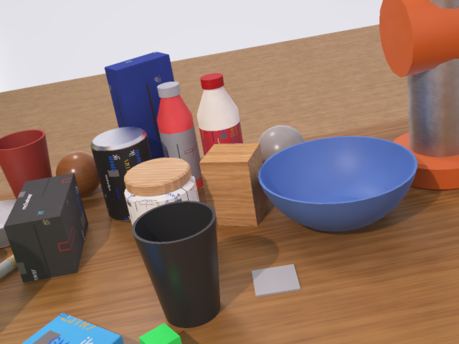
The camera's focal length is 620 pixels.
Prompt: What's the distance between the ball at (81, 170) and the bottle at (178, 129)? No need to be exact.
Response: Approx. 0.16 m

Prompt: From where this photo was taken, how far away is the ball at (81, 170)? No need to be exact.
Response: Approx. 0.89 m

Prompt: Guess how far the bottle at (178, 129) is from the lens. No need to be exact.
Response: Approx. 0.85 m

